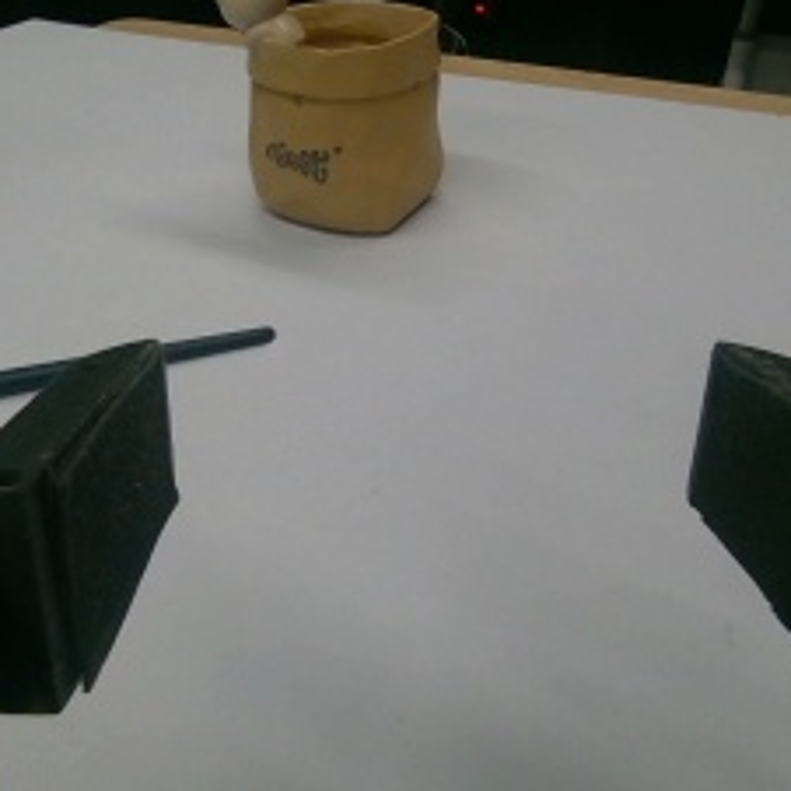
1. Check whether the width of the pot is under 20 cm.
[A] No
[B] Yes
[B]
